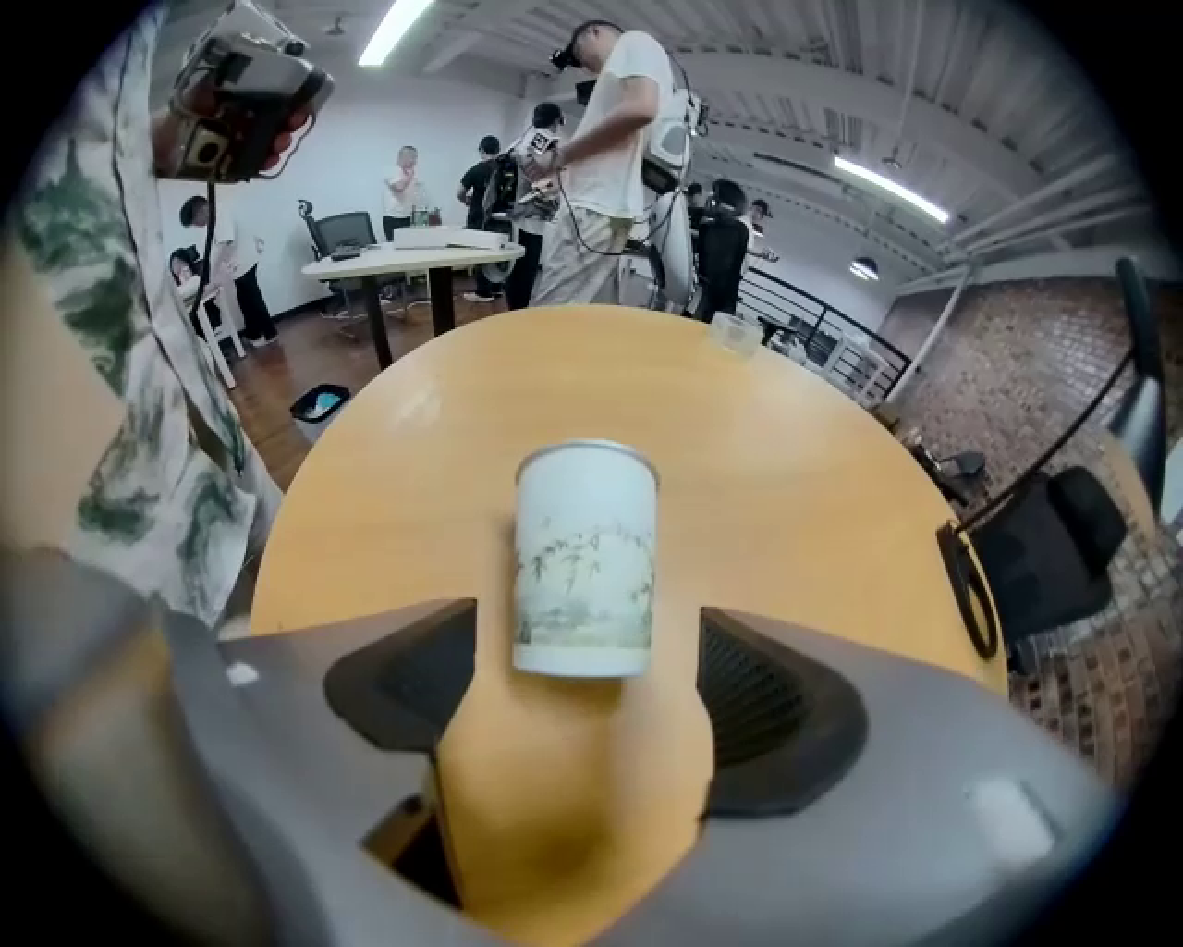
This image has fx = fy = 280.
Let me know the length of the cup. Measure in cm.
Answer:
9.1 centimetres.
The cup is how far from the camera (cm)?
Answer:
10.1 centimetres.
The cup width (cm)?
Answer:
5.9 centimetres.
